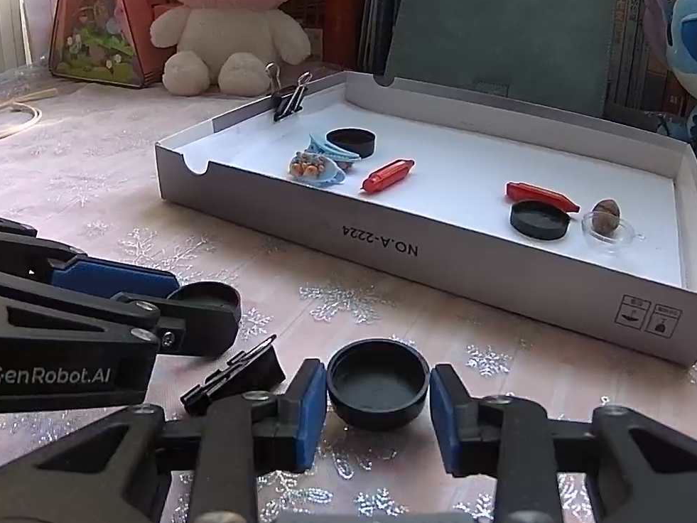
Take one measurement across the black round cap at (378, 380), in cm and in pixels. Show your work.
Real span ≈ 2.9 cm
Edges: (378, 339), (378, 430)
Apparent span = 430 - 339 = 91 px
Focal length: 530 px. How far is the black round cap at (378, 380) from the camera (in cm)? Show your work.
Depth = focal length * real span / apparent span = 530 * 2.9 / 91 = 16.9 cm
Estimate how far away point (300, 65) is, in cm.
57.4
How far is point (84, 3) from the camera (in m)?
0.53
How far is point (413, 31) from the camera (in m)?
0.50
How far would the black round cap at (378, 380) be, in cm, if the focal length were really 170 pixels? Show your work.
Depth = focal length * real span / apparent span = 170 * 2.9 / 91 = 5.4 cm
